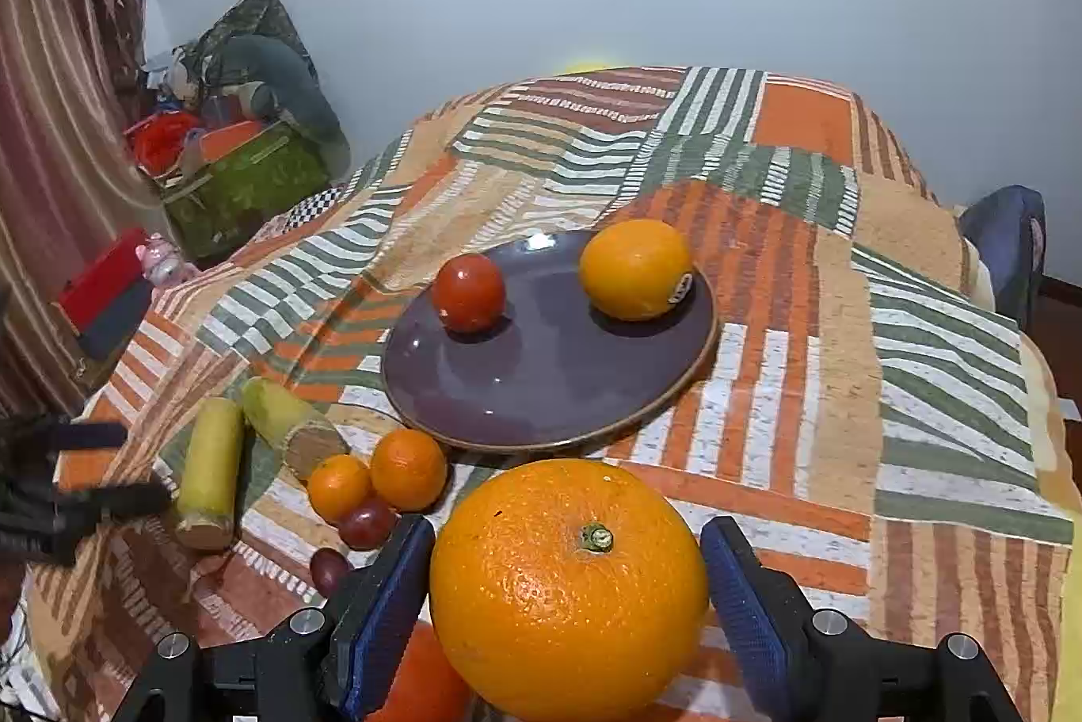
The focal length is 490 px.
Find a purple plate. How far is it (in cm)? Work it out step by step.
Location: (546, 372)
Edge pixels: (382, 377), (715, 311)
Size in the image = √((715 − 382)² + (377 − 311)²) = 339 px
Physical size ≈ 18.6 cm
Depth = focal length × physical size / size in the image = 490 × 18.6 / 339 = 26.9 cm
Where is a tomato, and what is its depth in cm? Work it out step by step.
Location: (468, 292)
Edge pixels: (432, 303), (505, 286)
Size in the image = √((505 − 432)² + (303 − 286)²) = 75 px
Physical size ≈ 4.4 cm
Depth = focal length × physical size / size in the image = 490 × 4.4 / 75 = 28.7 cm
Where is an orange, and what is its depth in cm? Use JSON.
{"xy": [635, 268], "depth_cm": 24.4}
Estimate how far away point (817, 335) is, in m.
0.241
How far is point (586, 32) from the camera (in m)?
0.990
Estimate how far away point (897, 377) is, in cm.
20.3
